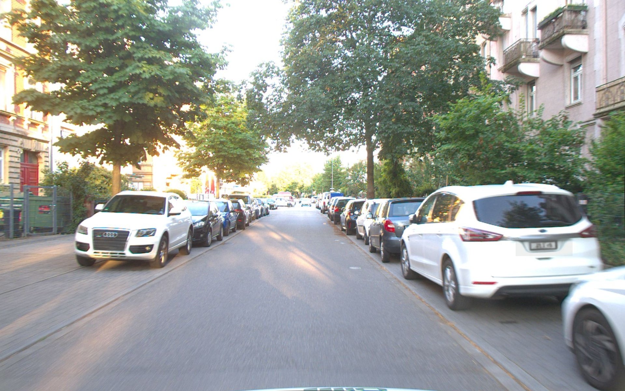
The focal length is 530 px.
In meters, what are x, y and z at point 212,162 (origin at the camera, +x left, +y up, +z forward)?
(6.52, 1.74, 32.61)

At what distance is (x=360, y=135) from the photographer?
24538 mm

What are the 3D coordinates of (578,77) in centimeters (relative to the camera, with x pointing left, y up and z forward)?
(-1124, 470, 2263)

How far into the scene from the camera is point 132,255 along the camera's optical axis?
11.2 meters

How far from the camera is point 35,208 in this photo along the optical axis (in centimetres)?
1964

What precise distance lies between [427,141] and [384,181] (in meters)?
9.10

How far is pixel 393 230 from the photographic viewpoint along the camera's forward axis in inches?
486

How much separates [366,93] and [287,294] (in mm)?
15182

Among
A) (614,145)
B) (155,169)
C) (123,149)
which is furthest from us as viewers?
(155,169)

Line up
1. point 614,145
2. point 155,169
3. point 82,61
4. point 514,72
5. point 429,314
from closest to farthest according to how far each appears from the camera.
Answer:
point 429,314 → point 614,145 → point 82,61 → point 514,72 → point 155,169

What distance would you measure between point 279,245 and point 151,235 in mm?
6667

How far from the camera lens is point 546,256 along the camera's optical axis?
589cm

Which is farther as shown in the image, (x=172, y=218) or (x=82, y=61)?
(x=82, y=61)

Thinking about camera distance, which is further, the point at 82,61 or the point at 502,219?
the point at 82,61

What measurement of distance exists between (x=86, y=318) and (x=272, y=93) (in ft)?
61.3

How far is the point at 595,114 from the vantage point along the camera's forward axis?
19425 millimetres

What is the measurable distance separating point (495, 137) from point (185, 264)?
9.83 m

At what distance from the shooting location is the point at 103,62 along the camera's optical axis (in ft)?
47.1

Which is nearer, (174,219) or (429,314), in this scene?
(429,314)

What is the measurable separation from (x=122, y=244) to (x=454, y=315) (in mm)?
7151

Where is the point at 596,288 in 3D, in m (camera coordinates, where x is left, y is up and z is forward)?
(-2.28, -0.75, 4.29)

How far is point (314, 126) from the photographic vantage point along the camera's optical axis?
26.3 meters

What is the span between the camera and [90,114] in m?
13.2
